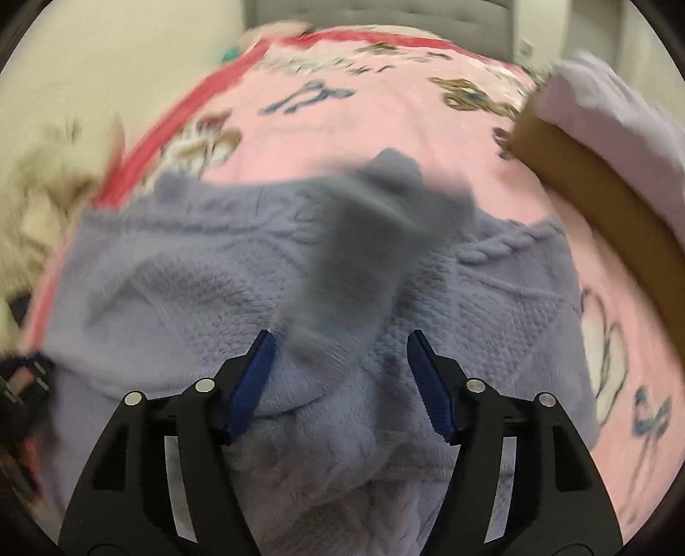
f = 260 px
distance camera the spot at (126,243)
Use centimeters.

18 centimeters

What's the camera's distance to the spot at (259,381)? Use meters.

0.09 meters

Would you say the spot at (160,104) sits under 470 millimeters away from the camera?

No

